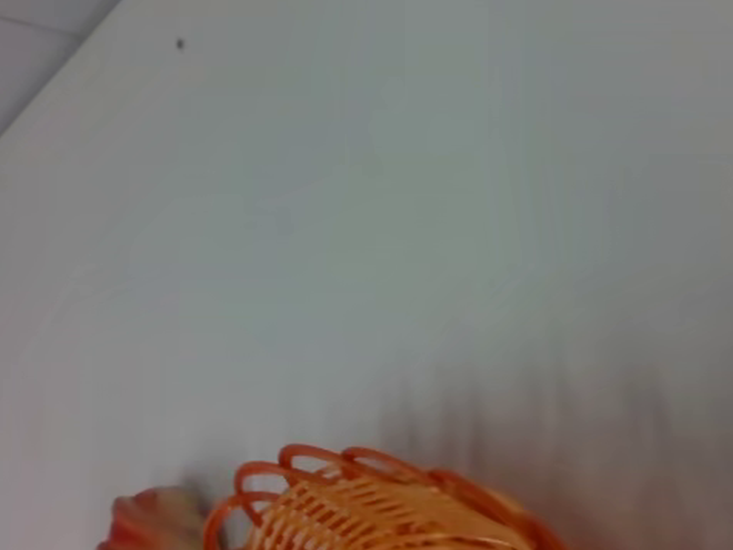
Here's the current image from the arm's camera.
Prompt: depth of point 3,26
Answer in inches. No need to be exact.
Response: 21 in

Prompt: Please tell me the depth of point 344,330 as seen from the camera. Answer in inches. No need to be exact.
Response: 13 in

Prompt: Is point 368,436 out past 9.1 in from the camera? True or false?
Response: true

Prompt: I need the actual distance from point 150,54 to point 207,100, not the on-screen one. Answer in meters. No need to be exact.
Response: 0.07 m

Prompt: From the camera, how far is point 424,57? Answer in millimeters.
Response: 306 mm

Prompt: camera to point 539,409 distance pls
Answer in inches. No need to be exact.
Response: 10 in

